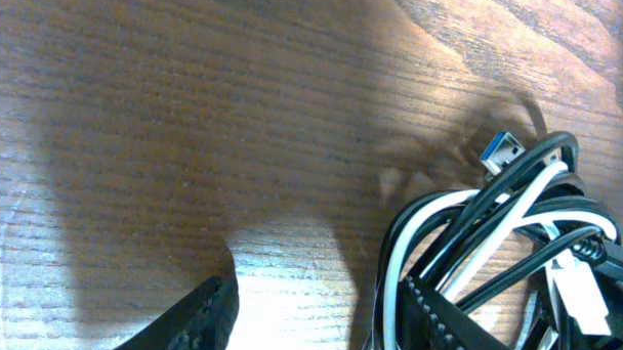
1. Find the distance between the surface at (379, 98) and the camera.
~10.1 centimetres
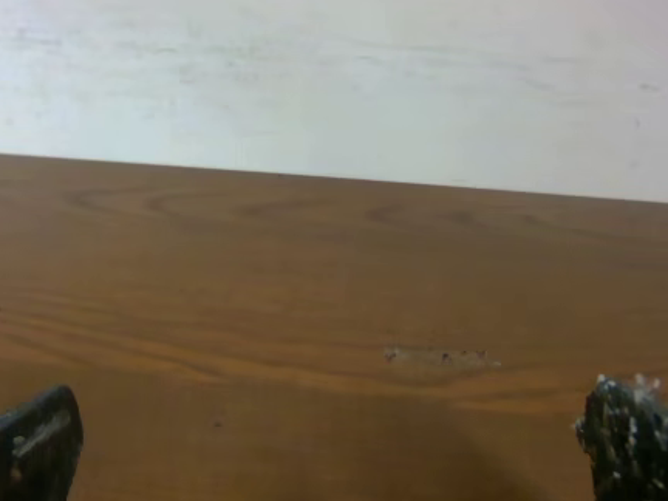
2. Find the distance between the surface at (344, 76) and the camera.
~53.5 centimetres
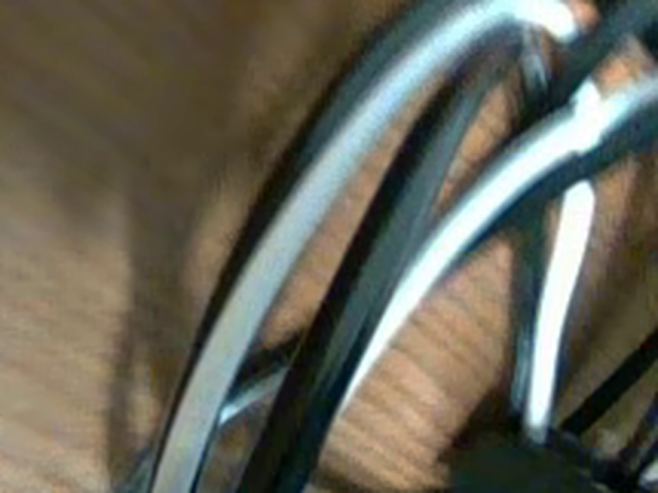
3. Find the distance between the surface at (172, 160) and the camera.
~11.9 centimetres
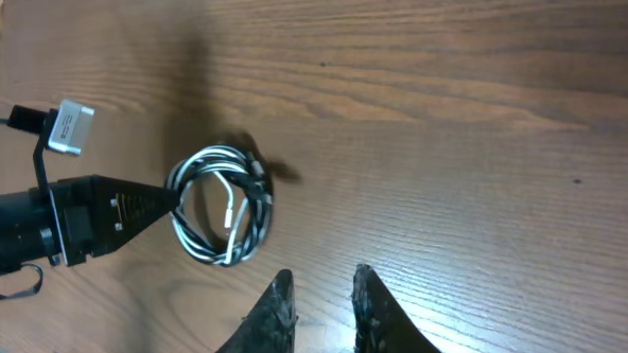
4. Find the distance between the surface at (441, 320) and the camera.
~24.8 centimetres
